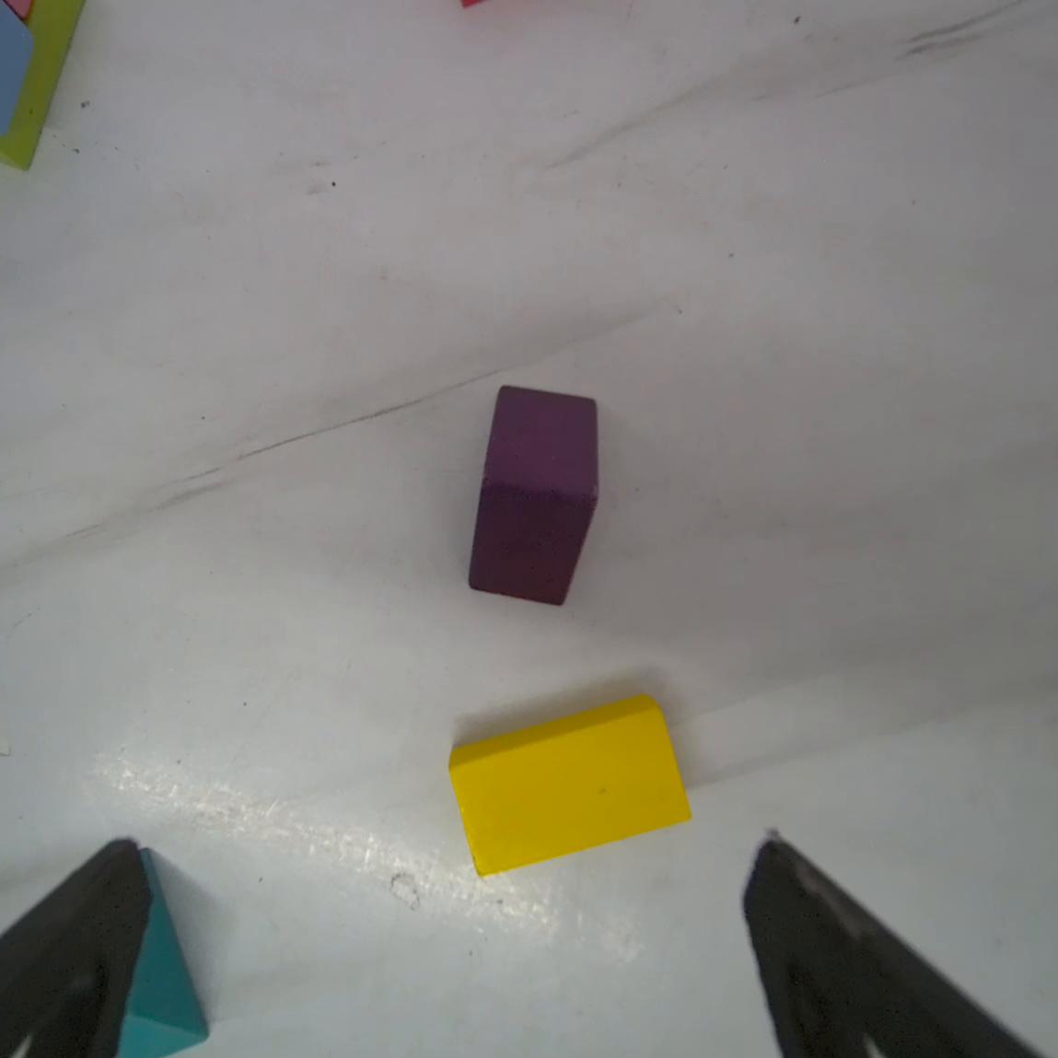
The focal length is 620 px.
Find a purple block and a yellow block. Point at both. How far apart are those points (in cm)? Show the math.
Purple block: at (540, 470), depth ≈ 15.9 cm
Yellow block: at (571, 784), depth ≈ 16.8 cm
Offset in the image plane ≈ 8.0 cm
Depth offset = 16.8 - 15.9 = 0.9 cm
Distance = sqrt(offset in the image plane^2 + depth offset^2) = sqrt(8.0^2 + 0.9^2) = 8.1 cm
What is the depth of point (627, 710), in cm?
17.1
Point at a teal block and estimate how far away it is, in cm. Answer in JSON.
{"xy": [166, 1022], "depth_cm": 17.5}
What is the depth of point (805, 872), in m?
0.08
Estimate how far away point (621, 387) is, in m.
0.18
